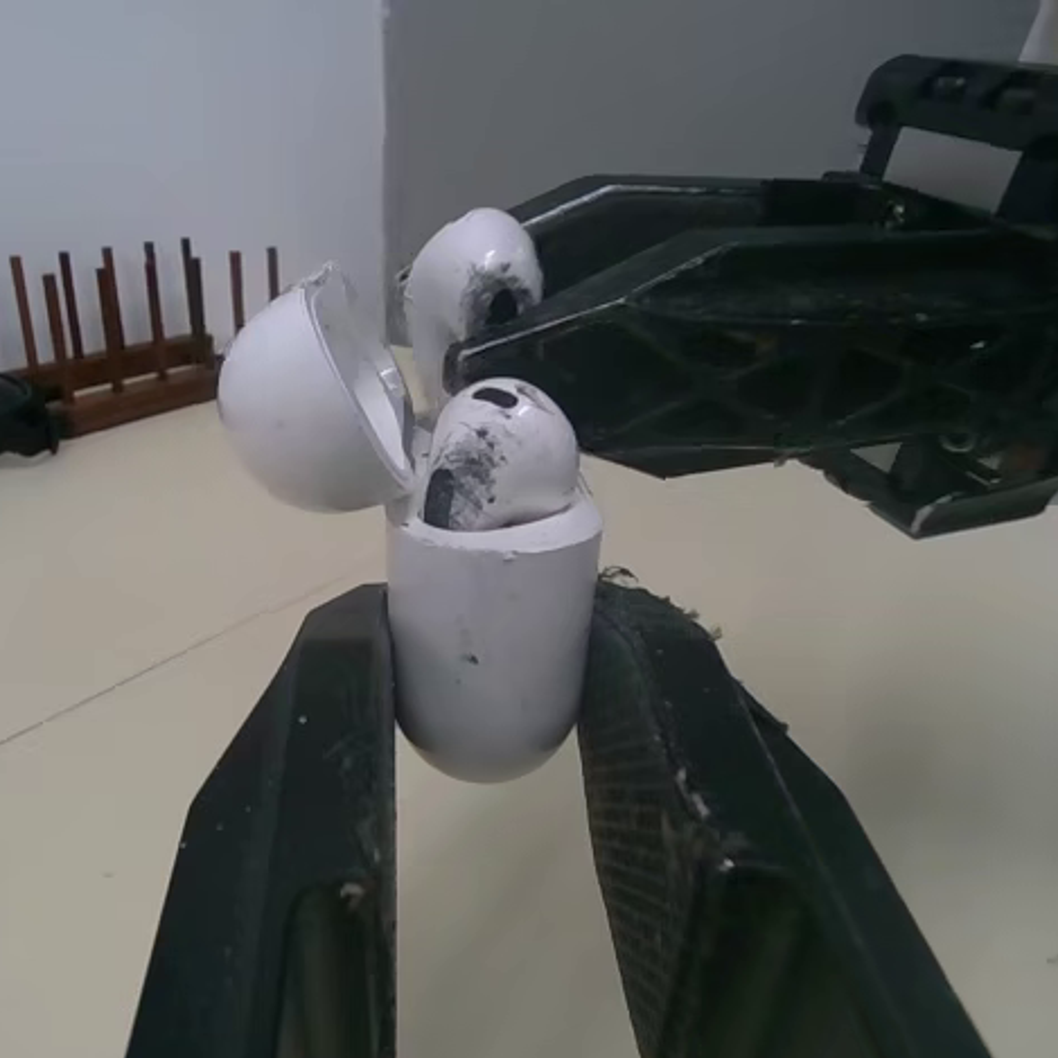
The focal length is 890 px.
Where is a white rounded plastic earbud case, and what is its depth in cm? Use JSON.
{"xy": [495, 529], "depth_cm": 7.9}
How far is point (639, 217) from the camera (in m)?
0.115
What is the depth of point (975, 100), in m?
0.120
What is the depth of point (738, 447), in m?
0.107
